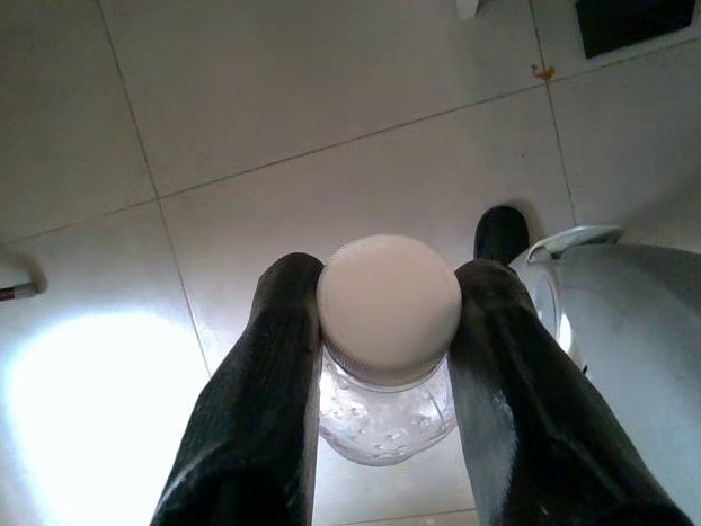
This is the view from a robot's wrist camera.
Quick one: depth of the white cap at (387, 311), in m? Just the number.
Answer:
0.08
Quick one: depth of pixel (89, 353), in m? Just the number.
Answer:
0.78
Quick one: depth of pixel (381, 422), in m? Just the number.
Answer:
0.11
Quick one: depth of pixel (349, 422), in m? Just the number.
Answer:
0.11
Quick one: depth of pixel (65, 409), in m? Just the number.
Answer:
0.81
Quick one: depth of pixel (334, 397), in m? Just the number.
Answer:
0.10
